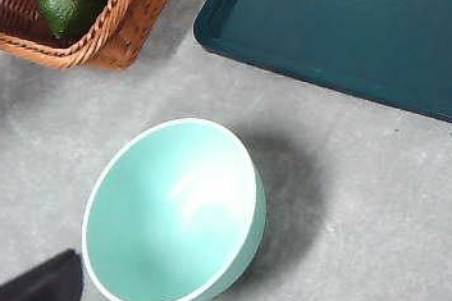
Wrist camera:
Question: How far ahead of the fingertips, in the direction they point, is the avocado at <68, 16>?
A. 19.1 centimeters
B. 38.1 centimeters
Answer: B

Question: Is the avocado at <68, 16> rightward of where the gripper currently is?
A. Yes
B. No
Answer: B

